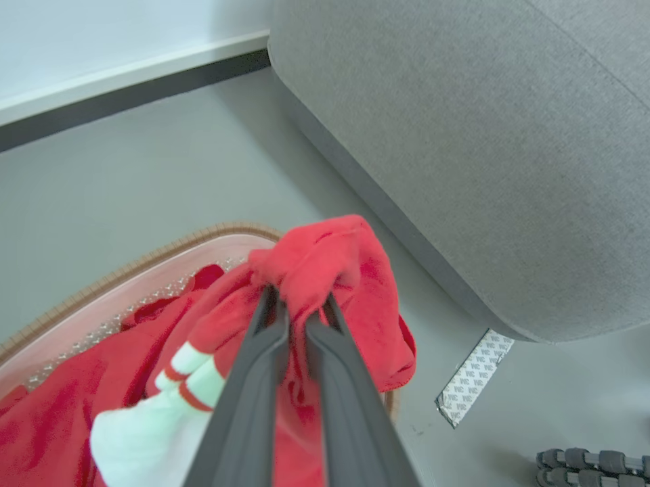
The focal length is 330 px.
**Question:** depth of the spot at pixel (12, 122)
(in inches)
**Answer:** 15.1 in

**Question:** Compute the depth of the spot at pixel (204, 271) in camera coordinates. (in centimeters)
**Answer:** 30.1 cm

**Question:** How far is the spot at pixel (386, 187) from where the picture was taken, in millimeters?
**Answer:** 429 mm

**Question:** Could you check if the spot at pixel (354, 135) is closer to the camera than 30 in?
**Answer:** yes

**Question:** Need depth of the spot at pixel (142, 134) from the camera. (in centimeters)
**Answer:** 47.8 cm

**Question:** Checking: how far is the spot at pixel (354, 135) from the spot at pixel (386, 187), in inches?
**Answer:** 3.0 in

